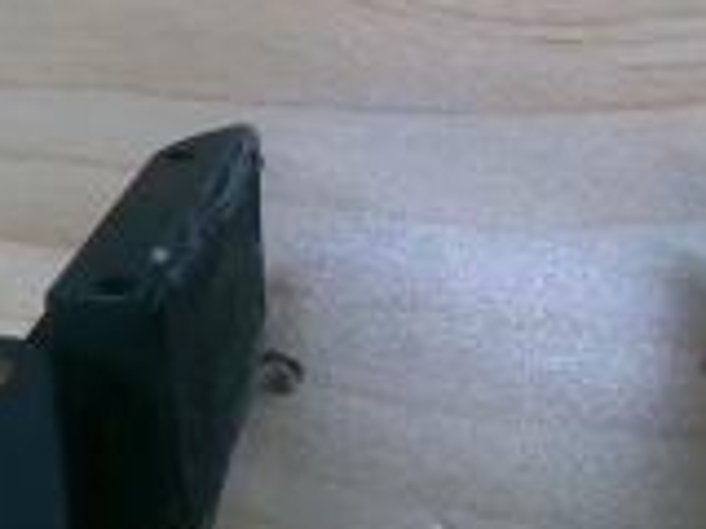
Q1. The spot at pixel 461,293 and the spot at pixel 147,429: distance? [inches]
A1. 1.9

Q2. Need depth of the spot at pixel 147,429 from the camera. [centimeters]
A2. 7.0

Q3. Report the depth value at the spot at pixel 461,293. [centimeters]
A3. 10.9

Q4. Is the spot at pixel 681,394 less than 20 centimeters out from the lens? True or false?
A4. True

